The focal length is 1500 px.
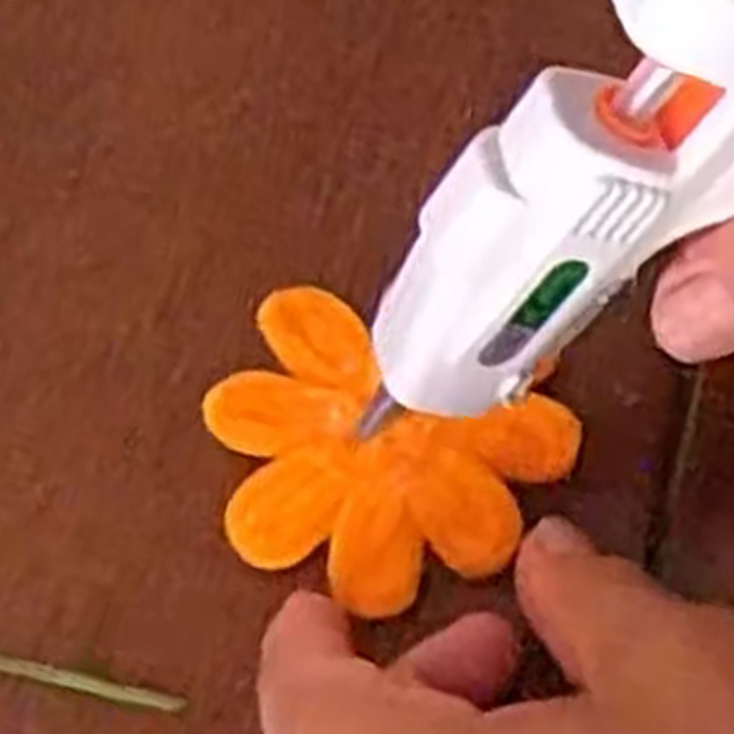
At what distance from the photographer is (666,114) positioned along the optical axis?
25.5 cm

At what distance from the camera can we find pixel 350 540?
32.4cm

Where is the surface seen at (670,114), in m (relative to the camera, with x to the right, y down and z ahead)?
(0.052, -0.043, 0.255)

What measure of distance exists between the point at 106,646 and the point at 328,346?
0.081 meters

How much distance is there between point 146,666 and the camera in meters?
0.327

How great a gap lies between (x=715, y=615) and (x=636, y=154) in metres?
0.082

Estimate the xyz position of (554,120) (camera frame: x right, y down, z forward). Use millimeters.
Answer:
(31, -41, 247)

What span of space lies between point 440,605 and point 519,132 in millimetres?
114

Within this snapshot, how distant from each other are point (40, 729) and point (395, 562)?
0.083m

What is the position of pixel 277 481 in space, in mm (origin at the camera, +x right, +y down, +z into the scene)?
(-19, 25, 332)

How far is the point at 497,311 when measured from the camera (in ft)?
0.883

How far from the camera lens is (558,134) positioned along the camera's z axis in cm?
24.6

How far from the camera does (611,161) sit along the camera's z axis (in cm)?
24.8

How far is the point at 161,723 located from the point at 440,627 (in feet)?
0.204

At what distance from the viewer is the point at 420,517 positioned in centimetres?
32.2

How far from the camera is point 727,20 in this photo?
0.227 metres

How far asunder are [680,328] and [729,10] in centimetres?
6.8

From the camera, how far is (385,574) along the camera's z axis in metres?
0.320
